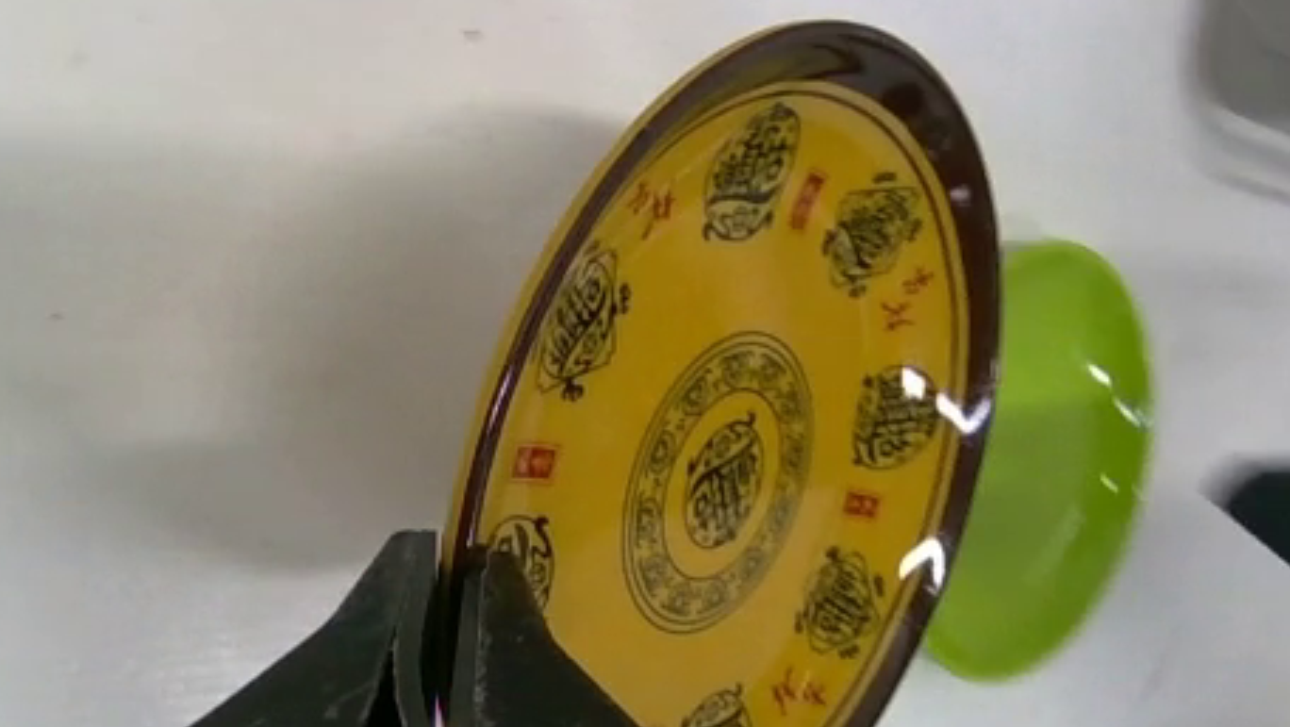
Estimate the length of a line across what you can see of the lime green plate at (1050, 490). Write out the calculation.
Real size ≈ 14.9 cm
Opposite edges: (1012, 677), (1097, 256)
Size in pixels = √((1097 − 1012)² + (677 − 256)²) = 429 px
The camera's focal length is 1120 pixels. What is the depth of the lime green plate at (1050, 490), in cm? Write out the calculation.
Distance from the camera = focal length × real size ÷ size in pixels = 1120 × 14.9 ÷ 429 = 38.9 cm
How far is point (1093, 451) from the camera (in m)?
0.411
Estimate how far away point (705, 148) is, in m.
0.168
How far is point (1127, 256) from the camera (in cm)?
41.8
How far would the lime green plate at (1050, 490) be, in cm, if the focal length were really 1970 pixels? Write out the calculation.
Distance from the camera = focal length × real size ÷ size in pixels = 1970 × 14.9 ÷ 429 = 68.4 cm
